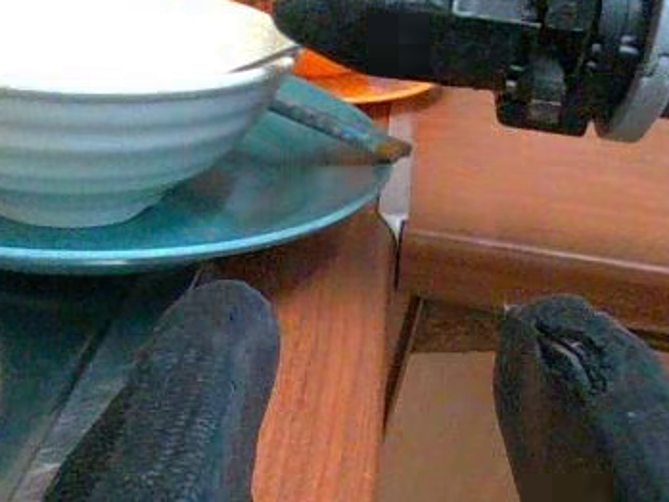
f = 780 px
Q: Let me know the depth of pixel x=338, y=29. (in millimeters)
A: 227 mm
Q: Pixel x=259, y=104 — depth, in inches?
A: 9.6 in
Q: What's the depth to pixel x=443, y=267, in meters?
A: 0.343 m
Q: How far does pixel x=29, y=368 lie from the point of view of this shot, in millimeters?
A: 215 mm
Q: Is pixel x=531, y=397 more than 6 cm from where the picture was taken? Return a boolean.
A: true
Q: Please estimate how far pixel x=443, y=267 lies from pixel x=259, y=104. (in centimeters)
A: 13.4 cm
